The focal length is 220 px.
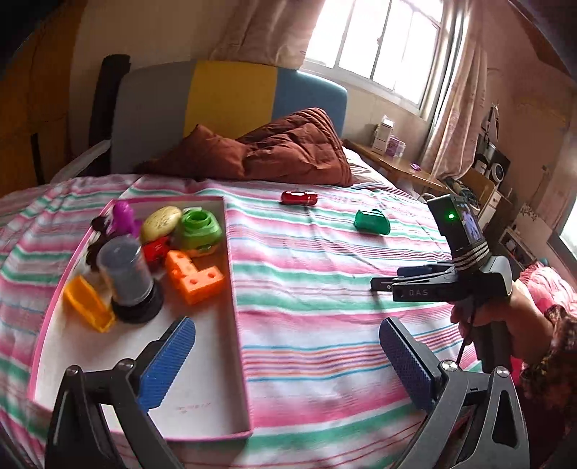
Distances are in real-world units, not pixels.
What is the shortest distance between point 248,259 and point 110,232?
166 mm

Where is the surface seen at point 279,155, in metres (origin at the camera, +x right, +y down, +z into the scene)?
(-0.016, -0.210, 0.449)

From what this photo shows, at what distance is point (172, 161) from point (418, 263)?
51.8cm

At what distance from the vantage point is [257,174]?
1.443 ft

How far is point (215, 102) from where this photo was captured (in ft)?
2.458

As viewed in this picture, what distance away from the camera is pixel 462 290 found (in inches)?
5.99

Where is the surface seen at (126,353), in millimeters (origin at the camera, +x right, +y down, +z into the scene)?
(-136, 87, 137)

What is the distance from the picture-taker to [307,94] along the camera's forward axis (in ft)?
2.733

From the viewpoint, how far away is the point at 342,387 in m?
0.161

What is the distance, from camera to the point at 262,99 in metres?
0.795

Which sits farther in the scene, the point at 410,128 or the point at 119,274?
the point at 410,128

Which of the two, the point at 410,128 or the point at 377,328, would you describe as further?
the point at 410,128

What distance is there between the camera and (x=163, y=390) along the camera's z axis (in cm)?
6.8

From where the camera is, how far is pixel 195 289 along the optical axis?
18.4cm

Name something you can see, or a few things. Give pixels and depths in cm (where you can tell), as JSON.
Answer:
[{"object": "green ring-shaped plastic toy", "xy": [198, 227]}, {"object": "shallow pink-rimmed cardboard tray", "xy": [202, 400], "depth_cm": 13.0}, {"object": "brown quilt", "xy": [288, 148], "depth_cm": 48.0}]

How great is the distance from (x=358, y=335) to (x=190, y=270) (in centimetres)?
18.3

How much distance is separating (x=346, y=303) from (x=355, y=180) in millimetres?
508

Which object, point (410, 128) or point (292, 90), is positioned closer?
point (292, 90)
